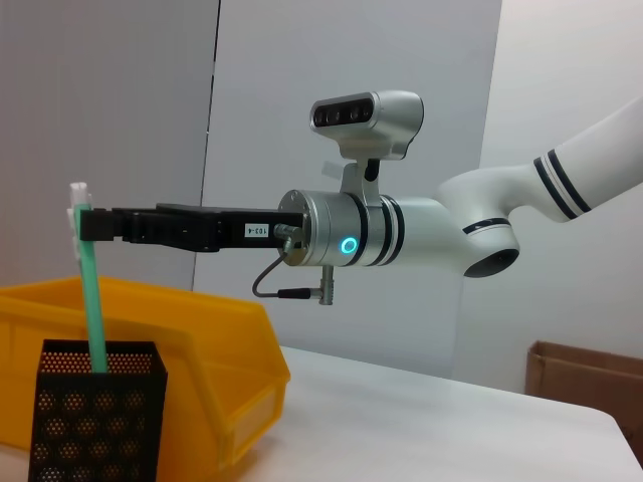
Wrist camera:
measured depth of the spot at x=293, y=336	91.3 cm
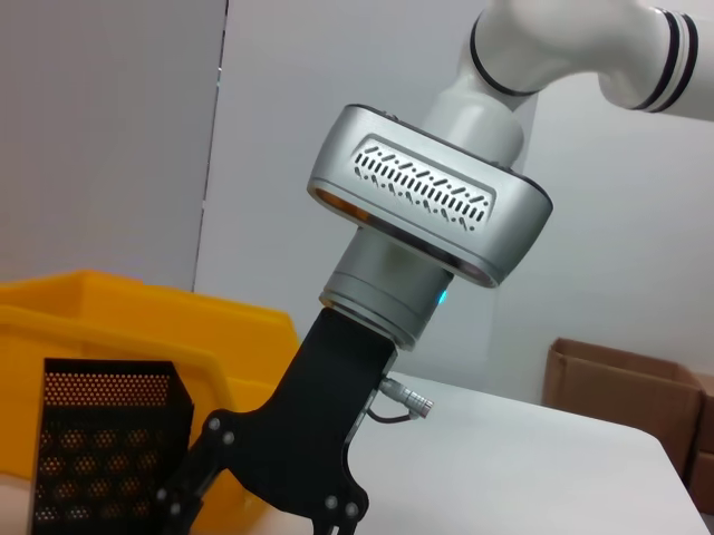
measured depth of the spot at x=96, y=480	34.0 cm
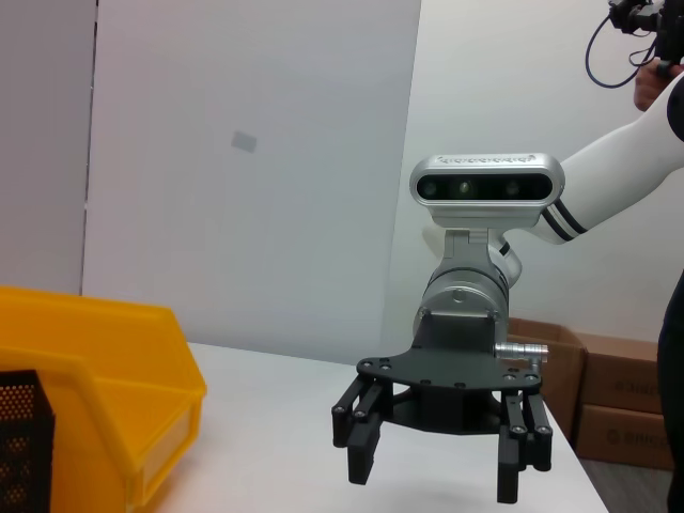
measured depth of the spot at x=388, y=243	83.2 cm
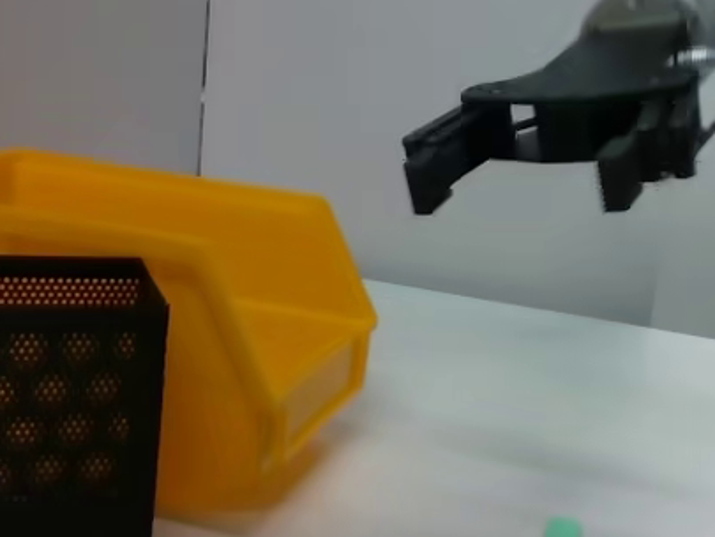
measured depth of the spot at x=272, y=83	91.8 cm
